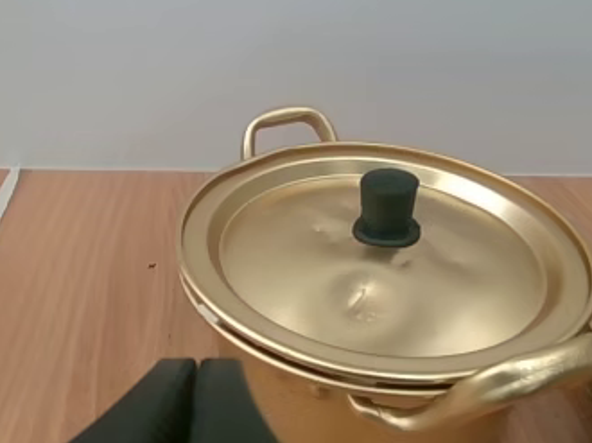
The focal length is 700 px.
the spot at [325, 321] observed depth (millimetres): 253
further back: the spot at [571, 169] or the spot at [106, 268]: spot at [571, 169]
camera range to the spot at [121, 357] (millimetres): 331
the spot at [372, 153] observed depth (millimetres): 363
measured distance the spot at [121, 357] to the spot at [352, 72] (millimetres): 244
